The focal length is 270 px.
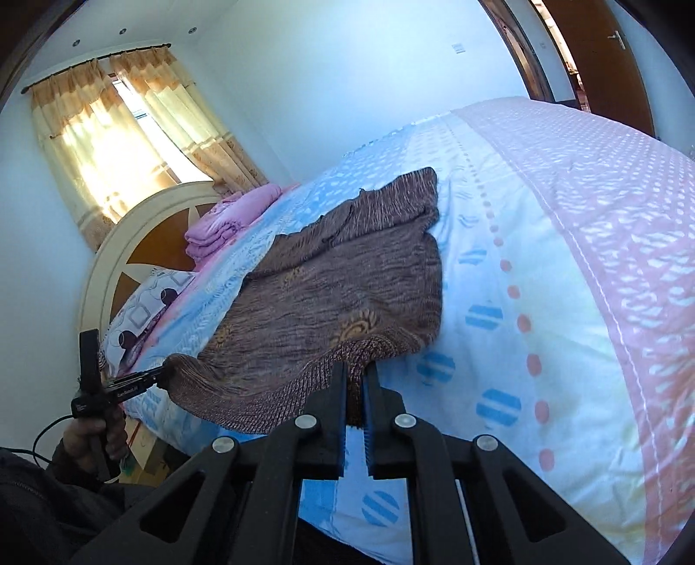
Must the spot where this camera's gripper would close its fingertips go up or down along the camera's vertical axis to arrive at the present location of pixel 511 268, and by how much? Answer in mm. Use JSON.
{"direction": "up", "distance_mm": 63}

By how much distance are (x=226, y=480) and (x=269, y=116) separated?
283.1 centimetres

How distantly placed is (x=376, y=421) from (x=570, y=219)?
0.266 m

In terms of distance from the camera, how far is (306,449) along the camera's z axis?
0.066 m

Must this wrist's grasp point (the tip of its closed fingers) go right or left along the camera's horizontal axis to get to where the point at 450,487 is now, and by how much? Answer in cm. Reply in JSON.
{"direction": "right", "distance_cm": 2.2}

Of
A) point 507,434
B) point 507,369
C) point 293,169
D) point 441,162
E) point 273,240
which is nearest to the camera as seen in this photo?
point 507,434

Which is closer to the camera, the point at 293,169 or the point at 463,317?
the point at 463,317

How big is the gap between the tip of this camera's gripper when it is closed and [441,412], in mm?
79

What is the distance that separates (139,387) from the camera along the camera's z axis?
24.5cm

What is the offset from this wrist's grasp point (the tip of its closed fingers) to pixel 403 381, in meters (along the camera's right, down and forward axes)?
(0.039, 0.026, 0.065)

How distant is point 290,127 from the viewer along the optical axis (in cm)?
214.3

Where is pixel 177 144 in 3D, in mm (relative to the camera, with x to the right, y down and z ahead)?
(-1162, -1041, 1291)

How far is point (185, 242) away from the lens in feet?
4.458

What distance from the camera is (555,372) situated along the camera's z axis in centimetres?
13.0

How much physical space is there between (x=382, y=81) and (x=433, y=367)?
2407mm

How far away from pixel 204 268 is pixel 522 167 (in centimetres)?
117.1

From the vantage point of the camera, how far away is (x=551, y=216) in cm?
20.9

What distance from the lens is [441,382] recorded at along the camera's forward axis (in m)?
0.177

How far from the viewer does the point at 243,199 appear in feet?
4.486

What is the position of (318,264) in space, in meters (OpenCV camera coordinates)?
(-0.049, -0.054, 0.404)

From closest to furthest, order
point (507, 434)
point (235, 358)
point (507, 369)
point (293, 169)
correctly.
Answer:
point (507, 434)
point (507, 369)
point (235, 358)
point (293, 169)

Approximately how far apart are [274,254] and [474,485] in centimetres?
58.9

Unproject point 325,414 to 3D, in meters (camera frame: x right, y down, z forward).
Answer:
(-0.008, 0.038, 0.082)

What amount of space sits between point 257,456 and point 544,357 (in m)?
0.175

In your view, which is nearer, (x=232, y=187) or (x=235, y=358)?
(x=235, y=358)

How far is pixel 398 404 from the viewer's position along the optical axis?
0.088 meters

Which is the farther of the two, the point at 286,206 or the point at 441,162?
the point at 286,206
